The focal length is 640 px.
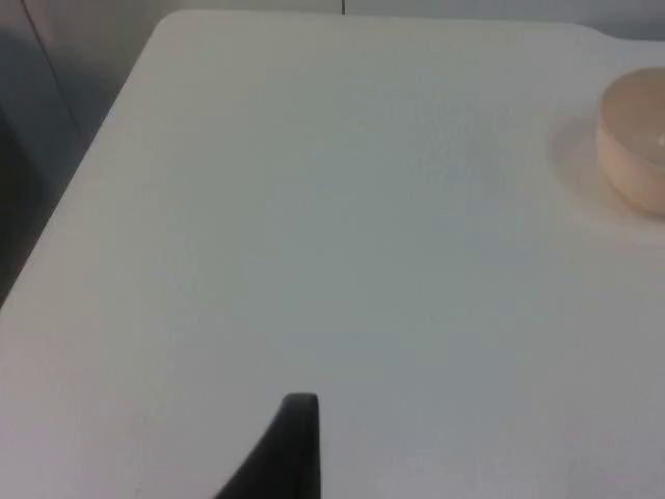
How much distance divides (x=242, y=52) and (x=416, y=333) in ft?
1.317

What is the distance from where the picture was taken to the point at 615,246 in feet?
1.676

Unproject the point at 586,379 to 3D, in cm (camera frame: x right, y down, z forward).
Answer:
(16.9, 8.1, 43.6)

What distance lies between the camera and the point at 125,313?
18.74 inches

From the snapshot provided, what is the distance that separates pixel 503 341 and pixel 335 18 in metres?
0.461

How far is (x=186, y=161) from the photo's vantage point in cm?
58.6

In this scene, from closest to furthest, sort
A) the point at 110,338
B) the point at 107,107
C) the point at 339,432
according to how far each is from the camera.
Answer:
the point at 339,432 < the point at 110,338 < the point at 107,107

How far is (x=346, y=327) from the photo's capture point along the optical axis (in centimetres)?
46.6

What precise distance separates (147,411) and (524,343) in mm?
264

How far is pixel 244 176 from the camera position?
57.2 cm

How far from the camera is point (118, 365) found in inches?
17.59

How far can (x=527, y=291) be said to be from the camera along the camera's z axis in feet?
1.590

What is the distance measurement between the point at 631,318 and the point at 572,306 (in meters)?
0.041

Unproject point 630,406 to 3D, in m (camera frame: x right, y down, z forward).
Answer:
(0.193, 0.096, 0.423)

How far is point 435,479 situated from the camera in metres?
0.393

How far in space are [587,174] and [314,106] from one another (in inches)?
10.43

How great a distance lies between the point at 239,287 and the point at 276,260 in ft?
0.126

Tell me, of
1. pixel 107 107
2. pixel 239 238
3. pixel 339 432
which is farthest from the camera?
pixel 107 107

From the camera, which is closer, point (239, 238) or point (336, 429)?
point (336, 429)

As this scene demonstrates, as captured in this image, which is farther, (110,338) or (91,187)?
(91,187)

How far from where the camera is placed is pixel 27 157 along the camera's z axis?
0.983 meters

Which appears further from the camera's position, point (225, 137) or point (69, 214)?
point (225, 137)

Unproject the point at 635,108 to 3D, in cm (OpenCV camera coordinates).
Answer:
(26.2, -13.4, 56.5)
